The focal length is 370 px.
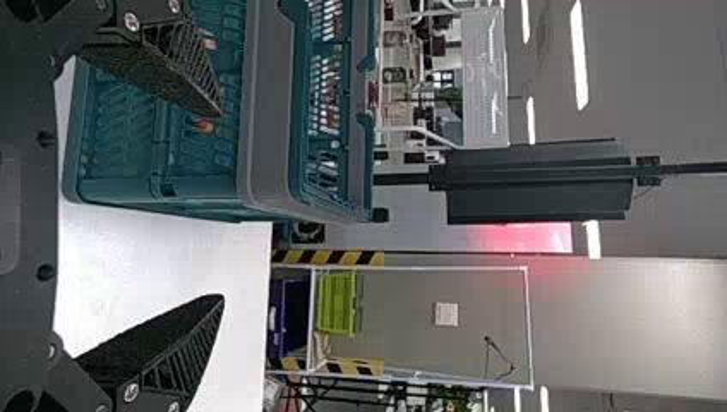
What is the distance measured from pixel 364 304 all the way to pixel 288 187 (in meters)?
2.063

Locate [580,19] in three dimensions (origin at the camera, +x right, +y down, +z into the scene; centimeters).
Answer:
(250.6, -218.9, 437.5)

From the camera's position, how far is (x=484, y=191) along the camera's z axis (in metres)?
1.539

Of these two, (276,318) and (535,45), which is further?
(535,45)

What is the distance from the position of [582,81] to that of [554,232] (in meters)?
2.806

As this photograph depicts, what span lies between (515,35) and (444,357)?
562.0 centimetres

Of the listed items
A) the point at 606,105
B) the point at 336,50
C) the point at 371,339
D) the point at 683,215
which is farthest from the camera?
the point at 606,105

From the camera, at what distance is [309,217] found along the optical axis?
0.456 metres

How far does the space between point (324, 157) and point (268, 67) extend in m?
0.316

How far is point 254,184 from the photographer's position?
313mm

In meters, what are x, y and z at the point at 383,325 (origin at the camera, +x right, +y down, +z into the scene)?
(0.085, 0.724, 2.231)

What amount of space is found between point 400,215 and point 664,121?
2.297 metres

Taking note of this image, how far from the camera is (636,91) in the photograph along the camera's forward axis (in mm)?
3262

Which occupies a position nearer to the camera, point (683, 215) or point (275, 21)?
point (275, 21)

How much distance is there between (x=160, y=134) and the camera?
0.339 metres

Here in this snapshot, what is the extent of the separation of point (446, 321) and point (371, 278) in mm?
510

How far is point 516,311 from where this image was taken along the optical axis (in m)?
2.083

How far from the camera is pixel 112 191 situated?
1.141ft

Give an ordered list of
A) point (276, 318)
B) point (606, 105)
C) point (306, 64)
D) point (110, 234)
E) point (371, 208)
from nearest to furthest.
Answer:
point (306, 64) → point (110, 234) → point (371, 208) → point (276, 318) → point (606, 105)

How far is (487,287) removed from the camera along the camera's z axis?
213.9 centimetres

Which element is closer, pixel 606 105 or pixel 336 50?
pixel 336 50

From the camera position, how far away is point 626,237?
2.999m

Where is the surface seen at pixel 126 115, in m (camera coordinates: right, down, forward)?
(-0.237, -0.086, 0.361)
